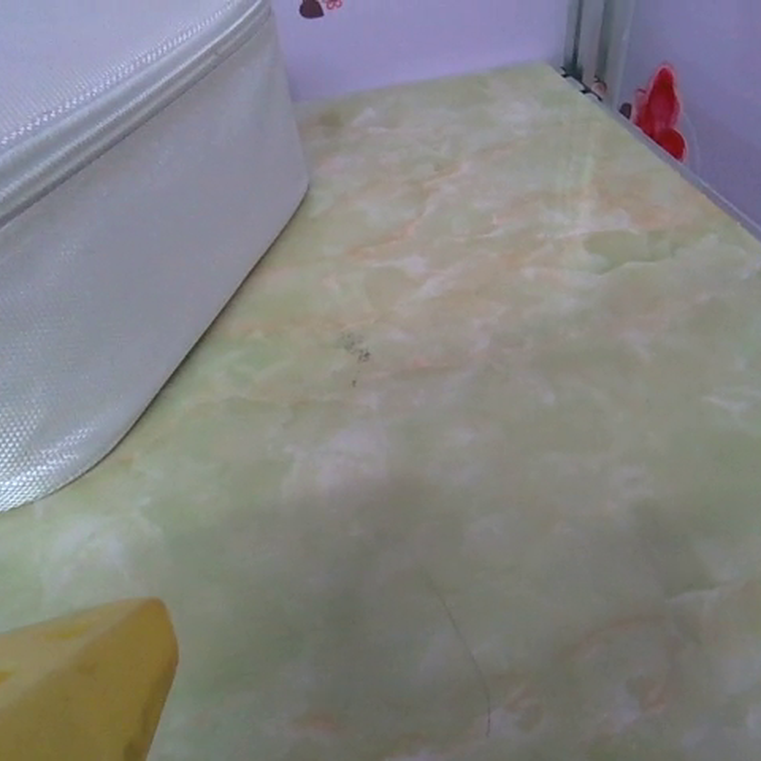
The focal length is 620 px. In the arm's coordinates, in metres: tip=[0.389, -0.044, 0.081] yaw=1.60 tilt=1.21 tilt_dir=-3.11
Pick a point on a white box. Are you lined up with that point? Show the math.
White box: at (84, 238)
Where the gripper would land, going straight down: (485, 747)
Error right in the image ~ -0.109 m
Error up in the image ~ 0.109 m
Image right, in the arm's axes = (cos(yaw), sin(yaw)) = (cos(1.60), sin(1.60)) = (-0.029, 1.000)
Image up, in the arm's axes = (-sin(yaw), cos(yaw)) = (-1.000, -0.029)
Move = error right * image right + error up * image up = -0.109 * (-0.029, 1.000) + 0.109 * (-1.000, -0.029) = (-0.106, -0.112) m
Goal = tip + move = (0.389, -0.044) + (-0.106, -0.112) = (0.283, -0.156) m
Distance to move = sqrt((-0.106)**2 + (-0.112)**2) = 0.154 m
Lined up (within 0.02 m)? 0.154 >= 0.02, so no
